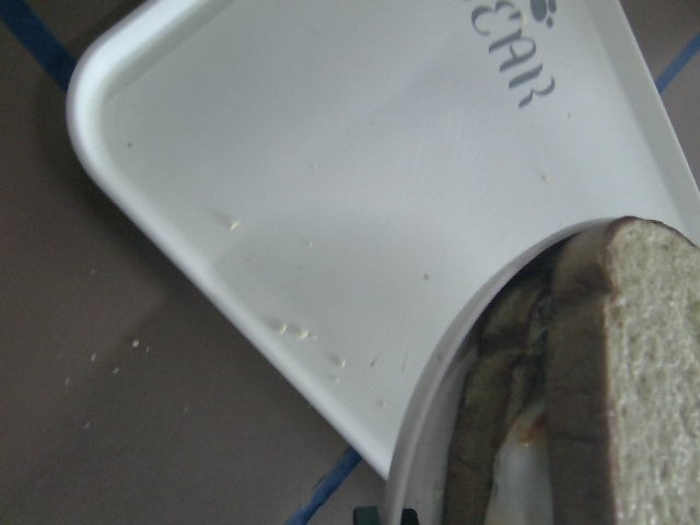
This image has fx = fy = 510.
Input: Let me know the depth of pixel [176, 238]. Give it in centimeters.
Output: 19 centimeters
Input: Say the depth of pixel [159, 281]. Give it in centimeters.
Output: 20 centimeters
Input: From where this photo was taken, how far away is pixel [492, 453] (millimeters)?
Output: 148 millimeters
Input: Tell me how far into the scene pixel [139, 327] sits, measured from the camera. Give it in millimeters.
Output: 198 millimeters
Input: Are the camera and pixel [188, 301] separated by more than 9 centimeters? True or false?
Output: true
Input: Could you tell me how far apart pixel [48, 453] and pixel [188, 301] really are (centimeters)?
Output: 7 centimeters
